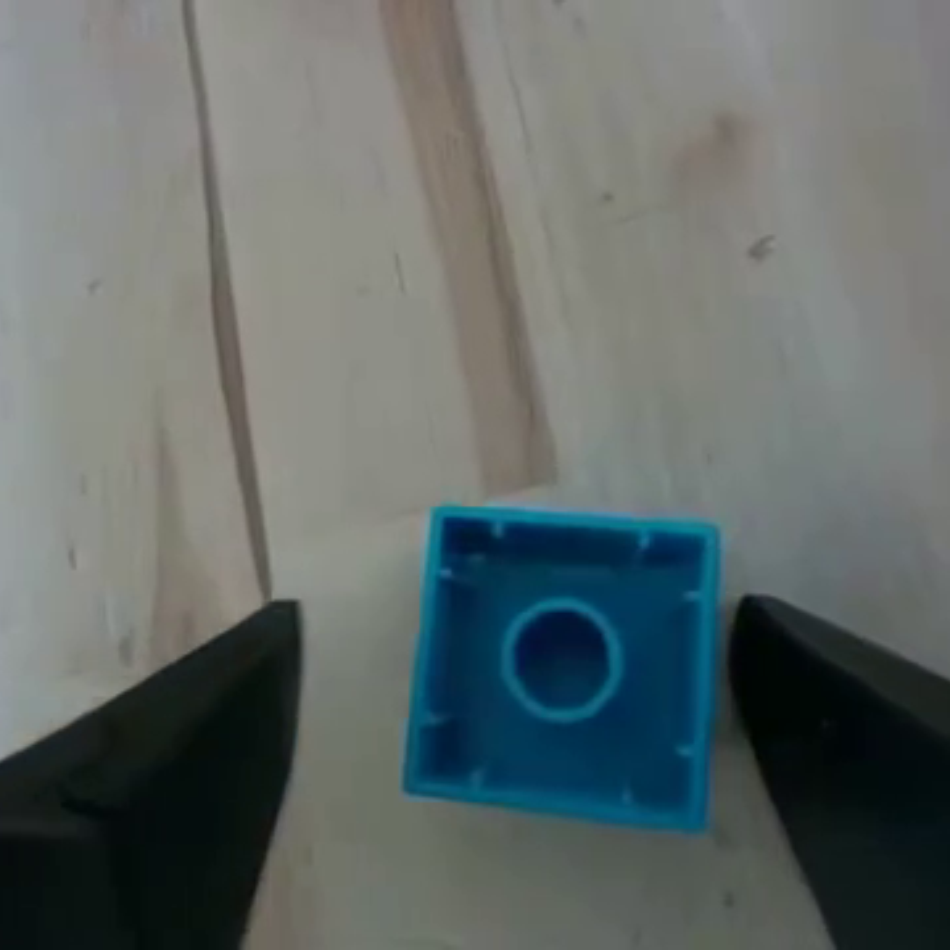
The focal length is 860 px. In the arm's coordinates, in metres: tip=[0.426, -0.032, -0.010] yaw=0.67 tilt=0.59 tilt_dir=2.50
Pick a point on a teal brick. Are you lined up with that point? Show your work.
Teal brick: at (560, 666)
Going straight down, the gripper lands at: (527, 632)
Gap right in the picture ≈ 0.005 m
Gap up in the picture ≈ -0.005 m
Picture right, in the arm's axes = (cos(yaw), sin(yaw)) = (cos(0.67), sin(0.67)) = (0.784, 0.621)
Picture up, in the arm's axes = (-sin(yaw), cos(yaw)) = (-0.621, 0.784)
Move = gap right × picture right + gap up × picture up = 0.005 × (0.784, 0.621) + (-0.005) × (-0.621, 0.784) = (0.007, -0.001) m
Goal = tip + move = (0.426, -0.032) + (0.007, -0.001) = (0.433, -0.033) m
Distance to move = √(0.007² + (-0.001)²) = 0.007 m
Lined up (within 0.02 m)? 0.007 < 0.02, so yes
